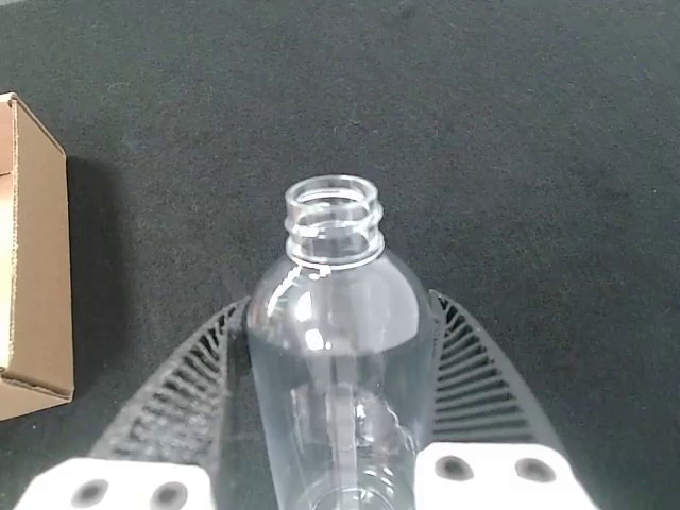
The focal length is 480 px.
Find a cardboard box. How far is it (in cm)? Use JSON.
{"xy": [36, 347], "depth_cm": 20.7}
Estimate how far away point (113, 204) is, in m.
0.282
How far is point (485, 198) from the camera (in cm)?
26.0
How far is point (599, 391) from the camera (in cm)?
21.2
